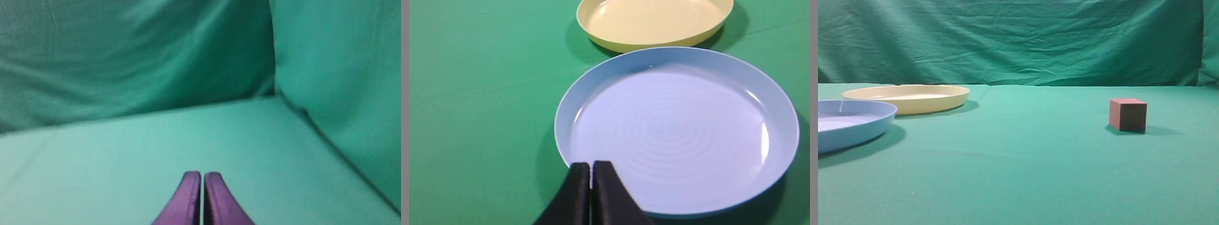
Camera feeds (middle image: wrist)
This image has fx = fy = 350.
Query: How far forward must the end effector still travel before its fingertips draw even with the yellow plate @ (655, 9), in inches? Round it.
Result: 16 inches
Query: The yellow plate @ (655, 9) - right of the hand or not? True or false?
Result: True
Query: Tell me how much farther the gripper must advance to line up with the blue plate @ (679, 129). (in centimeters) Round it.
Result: 19 centimeters
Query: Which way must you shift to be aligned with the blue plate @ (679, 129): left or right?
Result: Right
